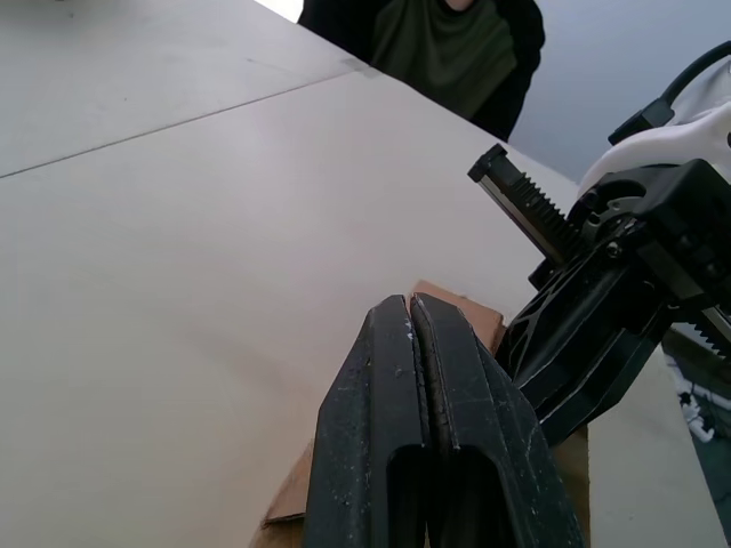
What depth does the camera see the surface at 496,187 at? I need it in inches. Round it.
Around 6 in.
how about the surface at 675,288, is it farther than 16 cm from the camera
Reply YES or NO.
NO.
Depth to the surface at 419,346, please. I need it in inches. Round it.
Around 3 in.
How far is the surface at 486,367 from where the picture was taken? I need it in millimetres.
Around 71 mm.
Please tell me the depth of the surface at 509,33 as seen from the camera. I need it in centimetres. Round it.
Around 85 cm.
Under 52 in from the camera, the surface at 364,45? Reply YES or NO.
YES.
